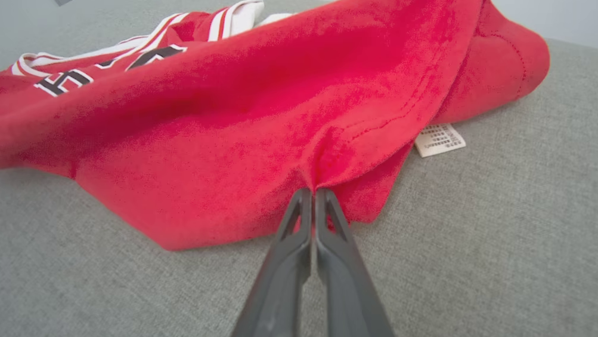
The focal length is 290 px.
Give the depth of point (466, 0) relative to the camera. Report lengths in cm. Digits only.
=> 13.0
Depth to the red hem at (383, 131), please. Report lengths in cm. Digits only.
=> 12.1
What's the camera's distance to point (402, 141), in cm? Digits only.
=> 12.0
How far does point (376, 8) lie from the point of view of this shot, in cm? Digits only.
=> 13.5
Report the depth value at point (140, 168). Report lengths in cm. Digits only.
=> 15.4
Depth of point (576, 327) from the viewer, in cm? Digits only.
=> 9.1
